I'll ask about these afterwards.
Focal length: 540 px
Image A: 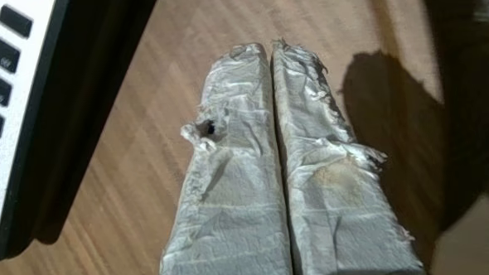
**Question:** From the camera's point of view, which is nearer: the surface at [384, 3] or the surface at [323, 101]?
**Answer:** the surface at [323, 101]

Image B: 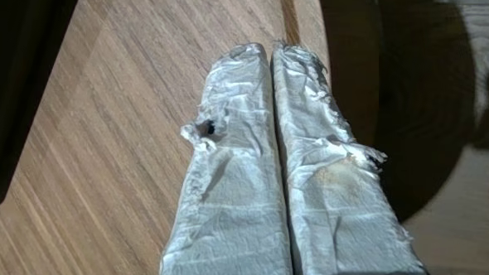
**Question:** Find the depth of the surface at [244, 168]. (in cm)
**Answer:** 8.5 cm

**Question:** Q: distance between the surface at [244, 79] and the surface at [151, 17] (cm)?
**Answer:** 12.6 cm

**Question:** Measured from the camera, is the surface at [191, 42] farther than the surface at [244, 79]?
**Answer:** yes

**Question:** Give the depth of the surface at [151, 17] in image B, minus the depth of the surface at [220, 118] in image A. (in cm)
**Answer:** 12.2 cm

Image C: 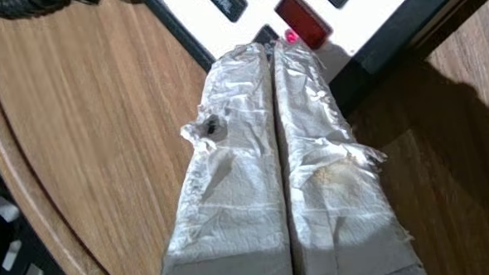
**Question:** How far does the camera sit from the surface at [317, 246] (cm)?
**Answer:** 7.9 cm

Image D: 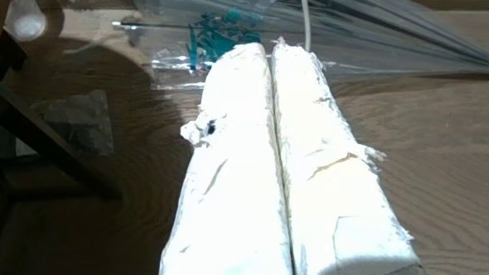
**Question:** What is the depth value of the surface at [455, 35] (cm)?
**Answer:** 76.0 cm

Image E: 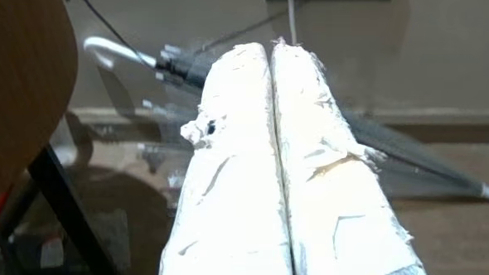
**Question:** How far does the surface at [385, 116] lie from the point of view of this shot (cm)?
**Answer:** 93.6 cm

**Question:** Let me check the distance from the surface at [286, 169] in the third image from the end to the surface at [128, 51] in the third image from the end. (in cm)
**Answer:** 13.1 cm

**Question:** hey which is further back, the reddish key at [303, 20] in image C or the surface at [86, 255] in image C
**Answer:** the surface at [86, 255] in image C

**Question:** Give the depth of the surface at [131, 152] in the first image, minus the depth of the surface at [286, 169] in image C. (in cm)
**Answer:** 13.6 cm

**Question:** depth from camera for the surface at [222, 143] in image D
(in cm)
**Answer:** 8.8 cm

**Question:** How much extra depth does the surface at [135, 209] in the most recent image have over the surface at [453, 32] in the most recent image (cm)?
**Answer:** 16.6 cm

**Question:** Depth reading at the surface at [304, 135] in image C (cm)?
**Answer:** 9.3 cm

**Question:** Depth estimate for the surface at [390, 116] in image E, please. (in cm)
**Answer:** 93.5 cm

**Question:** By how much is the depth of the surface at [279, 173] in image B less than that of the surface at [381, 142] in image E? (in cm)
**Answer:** 77.5 cm

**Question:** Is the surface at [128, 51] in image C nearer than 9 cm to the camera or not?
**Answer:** no

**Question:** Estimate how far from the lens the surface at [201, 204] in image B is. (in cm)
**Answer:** 8.1 cm

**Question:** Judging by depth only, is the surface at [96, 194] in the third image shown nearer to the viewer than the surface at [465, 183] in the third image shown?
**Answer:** no

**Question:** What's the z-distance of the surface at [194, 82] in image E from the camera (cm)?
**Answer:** 83.3 cm

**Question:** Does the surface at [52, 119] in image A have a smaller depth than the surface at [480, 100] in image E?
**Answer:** yes

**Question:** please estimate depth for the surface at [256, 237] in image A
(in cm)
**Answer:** 7.7 cm

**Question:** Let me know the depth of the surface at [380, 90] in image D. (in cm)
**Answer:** 79.3 cm

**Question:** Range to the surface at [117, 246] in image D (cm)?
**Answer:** 75.8 cm

